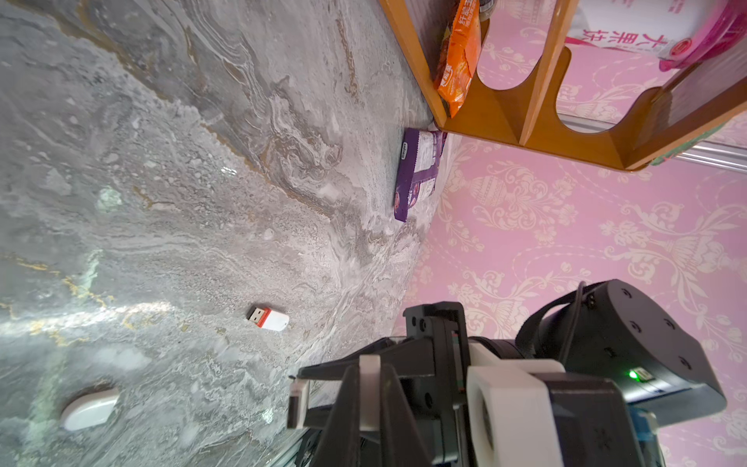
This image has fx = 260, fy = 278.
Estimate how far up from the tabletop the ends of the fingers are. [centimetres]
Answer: 14.4 centimeters
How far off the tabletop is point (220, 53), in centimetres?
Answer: 0.0 centimeters
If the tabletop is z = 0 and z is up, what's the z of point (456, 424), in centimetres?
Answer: 18.3 centimeters
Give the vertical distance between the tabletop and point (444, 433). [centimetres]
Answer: 17.8 centimeters
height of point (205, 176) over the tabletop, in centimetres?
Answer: 0.0 centimeters
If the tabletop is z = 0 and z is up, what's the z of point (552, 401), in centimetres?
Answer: 20.2 centimeters
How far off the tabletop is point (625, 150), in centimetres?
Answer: 28.1 centimeters
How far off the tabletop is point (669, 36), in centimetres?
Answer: 23.2 centimeters
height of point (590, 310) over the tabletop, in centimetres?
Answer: 23.3 centimeters
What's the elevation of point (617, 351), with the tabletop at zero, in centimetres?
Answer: 25.0 centimeters
